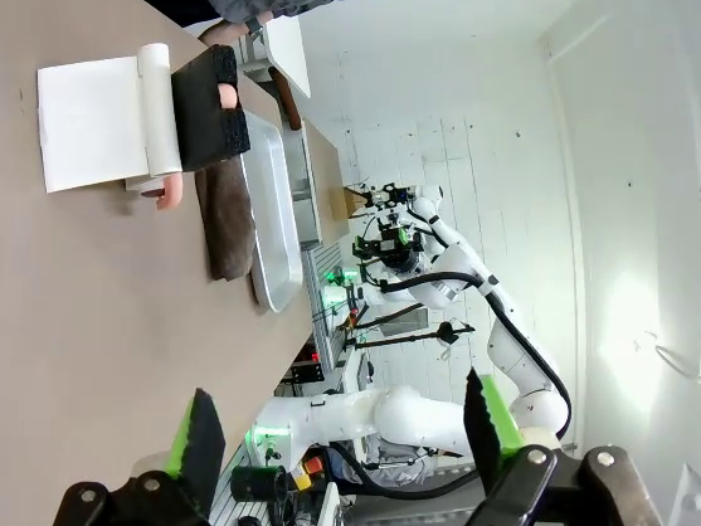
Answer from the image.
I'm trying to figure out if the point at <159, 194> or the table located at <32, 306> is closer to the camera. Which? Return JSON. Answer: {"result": "table located at <32, 306>"}
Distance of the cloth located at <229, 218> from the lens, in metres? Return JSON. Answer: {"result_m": 0.600}
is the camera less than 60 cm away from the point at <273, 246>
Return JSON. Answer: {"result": false}
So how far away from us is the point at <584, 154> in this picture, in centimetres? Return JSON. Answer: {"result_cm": 341.4}
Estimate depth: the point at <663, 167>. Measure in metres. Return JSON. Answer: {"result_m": 2.233}
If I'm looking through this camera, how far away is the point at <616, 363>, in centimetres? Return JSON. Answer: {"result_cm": 325.7}
